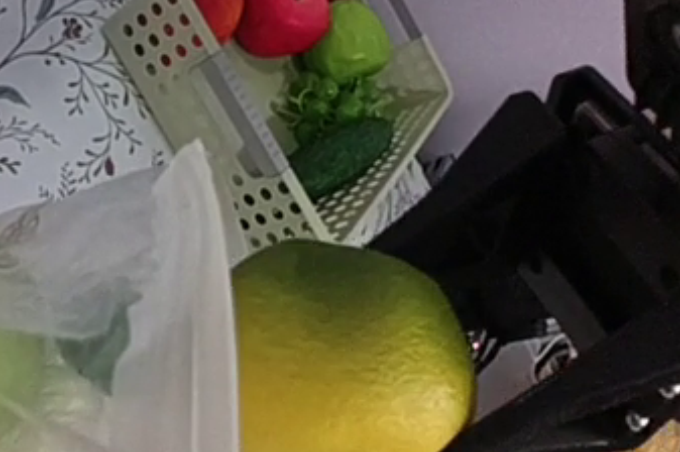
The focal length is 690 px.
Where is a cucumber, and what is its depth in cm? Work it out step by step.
Pixel: (340, 158)
Edges: (332, 129), (360, 176)
Size in the image = √((360 - 332)² + (176 - 129)²) = 55 px
Real size ≈ 4.0 cm
Distance = focal length · real size / size in the image = 690 · 4.0 / 55 = 50.2 cm
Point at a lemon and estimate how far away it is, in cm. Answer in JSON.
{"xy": [358, 382], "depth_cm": 13.6}
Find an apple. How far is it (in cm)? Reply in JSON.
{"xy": [285, 7], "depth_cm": 49.8}
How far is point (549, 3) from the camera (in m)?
0.624
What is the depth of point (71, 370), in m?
0.236
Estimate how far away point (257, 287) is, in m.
0.148
